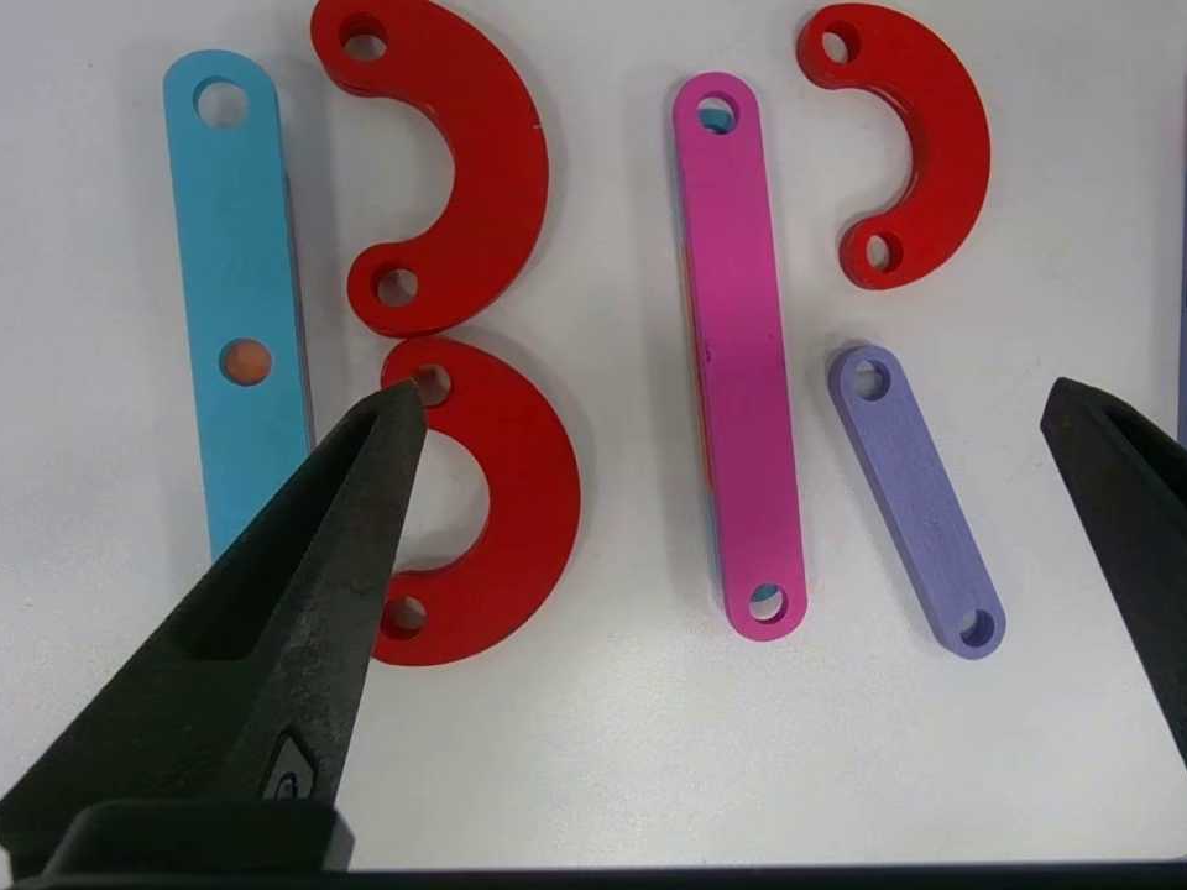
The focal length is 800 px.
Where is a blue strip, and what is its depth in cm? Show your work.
Location: (234, 296)
Endpoints: (185, 308), (297, 296)
Size in the image = √((297 − 185)² + (308 − 296)²) = 113 px
Actual size ≈ 2.1 cm
Depth = focal length × actual size / size in the image = 800 × 2.1 / 113 = 14.9 cm
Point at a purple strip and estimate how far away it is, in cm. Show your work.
Location: (914, 496)
Endpoints: (851, 346), (984, 656)
Size in the image = √((984 − 851)² + (656 − 346)²) = 337 px
Actual size ≈ 8.8 cm
Depth = focal length × actual size / size in the image = 800 × 8.8 / 337 = 20.9 cm
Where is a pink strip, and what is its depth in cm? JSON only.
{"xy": [742, 360], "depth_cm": 18.8}
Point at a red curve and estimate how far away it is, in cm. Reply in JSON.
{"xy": [935, 137], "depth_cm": 19.7}
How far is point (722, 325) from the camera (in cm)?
18.6
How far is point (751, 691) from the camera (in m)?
0.200
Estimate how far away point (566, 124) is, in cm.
18.3
